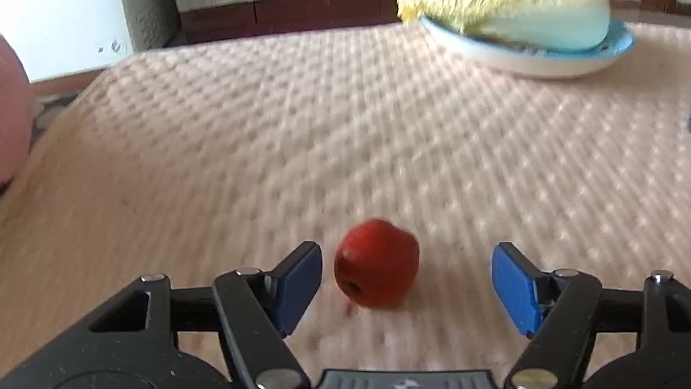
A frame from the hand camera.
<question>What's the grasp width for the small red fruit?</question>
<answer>Something like 3.4cm.</answer>
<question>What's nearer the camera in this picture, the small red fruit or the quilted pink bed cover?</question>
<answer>The small red fruit is in front.</answer>
